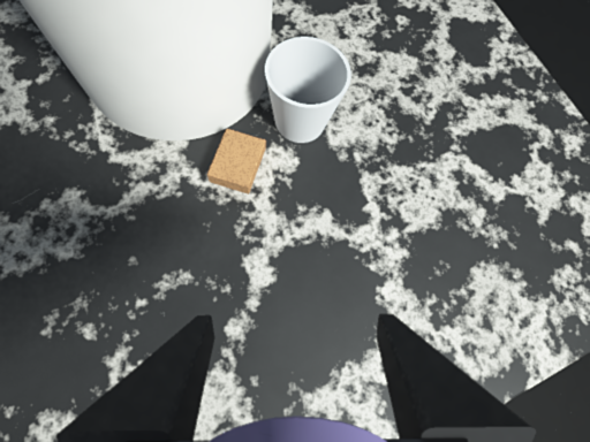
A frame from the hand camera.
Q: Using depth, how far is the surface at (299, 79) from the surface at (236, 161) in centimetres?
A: 10.5
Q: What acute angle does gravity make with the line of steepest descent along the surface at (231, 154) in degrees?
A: 90
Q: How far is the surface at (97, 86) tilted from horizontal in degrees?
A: 89
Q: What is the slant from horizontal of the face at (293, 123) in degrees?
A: 81
